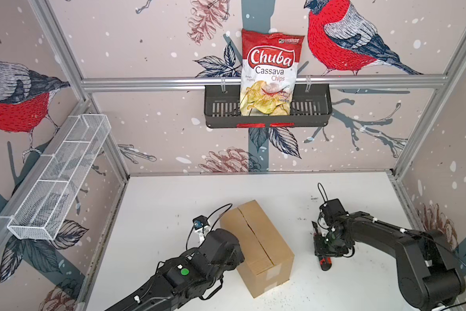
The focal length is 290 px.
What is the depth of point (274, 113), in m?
0.892
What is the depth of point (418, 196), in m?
1.147
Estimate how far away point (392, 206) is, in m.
1.128
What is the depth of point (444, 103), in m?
0.990
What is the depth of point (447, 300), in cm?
51.7
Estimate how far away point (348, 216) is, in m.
0.747
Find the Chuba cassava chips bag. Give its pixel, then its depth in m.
(261, 96), 0.890 m
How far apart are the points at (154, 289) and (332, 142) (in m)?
0.924
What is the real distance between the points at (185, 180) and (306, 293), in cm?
69.1
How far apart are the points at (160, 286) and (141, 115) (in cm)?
76.2
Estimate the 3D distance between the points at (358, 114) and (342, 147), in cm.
15.4
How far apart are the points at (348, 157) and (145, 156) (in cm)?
86.6
